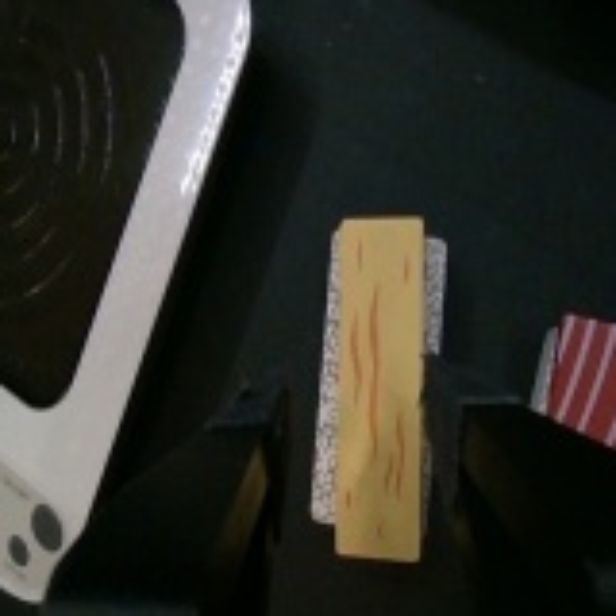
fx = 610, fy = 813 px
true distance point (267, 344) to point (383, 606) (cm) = 8
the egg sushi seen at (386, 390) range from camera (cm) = 18
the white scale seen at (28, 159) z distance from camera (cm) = 23
